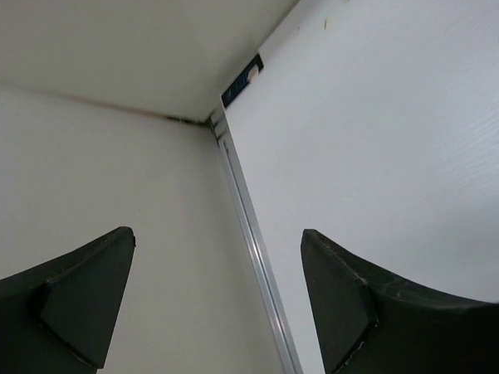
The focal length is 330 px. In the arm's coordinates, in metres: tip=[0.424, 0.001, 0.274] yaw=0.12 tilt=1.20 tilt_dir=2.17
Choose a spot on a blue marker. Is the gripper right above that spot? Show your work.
Blue marker: at (241, 81)
Spot straight below the gripper: (428, 230)
Gap right in the picture ~ -0.269 m
Gap up in the picture ~ 0.246 m
Picture right, in the arm's axes = (cos(yaw), sin(yaw)) = (cos(0.12), sin(0.12)) = (0.993, 0.120)
Picture up, in the arm's axes = (-sin(yaw), cos(yaw)) = (-0.120, 0.993)
Move = gap right * picture right + gap up * picture up = -0.269 * (0.993, 0.120) + 0.246 * (-0.120, 0.993) = (-0.297, 0.212) m
Target = tip + move = (0.424, 0.001) + (-0.297, 0.212) = (0.127, 0.213) m
Length of the move = sqrt((-0.297)**2 + 0.212**2) = 0.365 m
Lined up (within 0.02 m)? 0.365 >= 0.02, so no
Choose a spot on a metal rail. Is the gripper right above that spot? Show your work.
Metal rail: at (255, 245)
Spot straight below the gripper: (428, 230)
Gap right in the picture ~ -0.273 m
Gap up in the picture ~ -0.027 m
Picture right, in the arm's axes = (cos(yaw), sin(yaw)) = (cos(0.12), sin(0.12)) = (0.993, 0.120)
Picture up, in the arm's axes = (-sin(yaw), cos(yaw)) = (-0.120, 0.993)
Move = gap right * picture right + gap up * picture up = -0.273 * (0.993, 0.120) + (-0.027) * (-0.120, 0.993) = (-0.268, -0.060) m
Target = tip + move = (0.424, 0.001) + (-0.268, -0.060) = (0.156, -0.059) m
Length of the move = sqrt((-0.268)**2 + (-0.060)**2) = 0.275 m
Lined up (within 0.02 m)? 0.275 >= 0.02, so no
